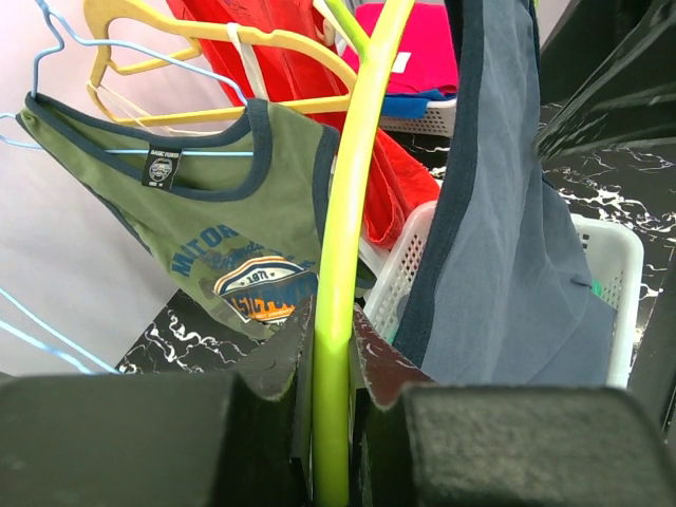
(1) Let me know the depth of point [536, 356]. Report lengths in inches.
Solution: About 13.5 in
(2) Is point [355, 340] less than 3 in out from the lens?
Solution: No
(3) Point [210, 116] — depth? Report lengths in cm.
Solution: About 40.7 cm
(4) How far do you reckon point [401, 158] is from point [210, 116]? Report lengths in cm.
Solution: About 24.6 cm
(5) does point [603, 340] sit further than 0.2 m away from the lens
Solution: Yes
